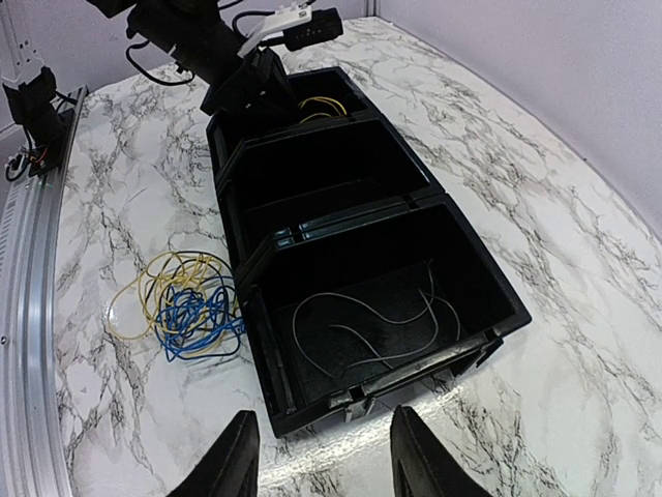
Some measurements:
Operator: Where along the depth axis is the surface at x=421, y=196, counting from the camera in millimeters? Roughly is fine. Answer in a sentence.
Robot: From the lens, the surface at x=421, y=196 is about 266 mm away.
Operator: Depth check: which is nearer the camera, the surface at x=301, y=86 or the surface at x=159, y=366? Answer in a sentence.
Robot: Comparing how far the surface at x=301, y=86 and the surface at x=159, y=366 are from the camera, the nearer is the surface at x=159, y=366.
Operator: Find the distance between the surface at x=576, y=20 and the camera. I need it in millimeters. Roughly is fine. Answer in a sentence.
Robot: The estimated depth of the surface at x=576, y=20 from the camera is 345 mm.
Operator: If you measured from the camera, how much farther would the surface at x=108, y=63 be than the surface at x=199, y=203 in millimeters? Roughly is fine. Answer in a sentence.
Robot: Along the optical axis, the surface at x=108, y=63 is offset behind the surface at x=199, y=203 by 258 mm.
